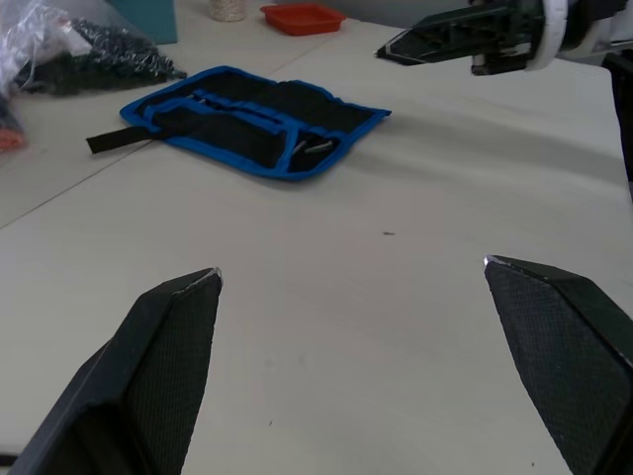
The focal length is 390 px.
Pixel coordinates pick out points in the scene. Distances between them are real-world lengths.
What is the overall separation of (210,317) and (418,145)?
0.30 meters

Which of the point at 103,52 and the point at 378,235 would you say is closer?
the point at 378,235

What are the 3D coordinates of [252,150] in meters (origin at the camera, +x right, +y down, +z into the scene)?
(-0.052, -0.069, 0.317)

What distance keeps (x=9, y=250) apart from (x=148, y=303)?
8.62 inches

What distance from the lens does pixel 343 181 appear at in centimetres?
30.5

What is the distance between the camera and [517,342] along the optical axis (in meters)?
0.09

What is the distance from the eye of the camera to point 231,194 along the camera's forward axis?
282 mm

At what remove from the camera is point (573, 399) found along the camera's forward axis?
0.222 ft

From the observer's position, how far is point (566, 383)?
0.228 feet

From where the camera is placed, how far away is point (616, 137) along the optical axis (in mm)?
399

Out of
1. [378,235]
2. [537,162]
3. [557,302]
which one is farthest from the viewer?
[537,162]

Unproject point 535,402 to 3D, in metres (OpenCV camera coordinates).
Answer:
(0.045, 0.035, 0.080)

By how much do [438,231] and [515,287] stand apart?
7.45 inches

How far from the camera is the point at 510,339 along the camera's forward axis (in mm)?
90

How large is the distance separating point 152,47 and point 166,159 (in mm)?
168

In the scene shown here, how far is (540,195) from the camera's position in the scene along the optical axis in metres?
0.32

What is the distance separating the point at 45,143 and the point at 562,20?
396mm

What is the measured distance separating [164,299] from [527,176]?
34.1cm

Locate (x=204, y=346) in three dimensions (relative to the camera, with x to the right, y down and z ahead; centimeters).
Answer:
(-2.5, 2.5, 8.8)

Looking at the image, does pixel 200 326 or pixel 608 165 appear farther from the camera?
pixel 608 165

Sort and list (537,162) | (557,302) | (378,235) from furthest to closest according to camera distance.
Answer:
1. (537,162)
2. (378,235)
3. (557,302)

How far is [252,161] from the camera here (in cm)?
30.6

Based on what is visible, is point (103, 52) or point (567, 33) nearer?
point (567, 33)
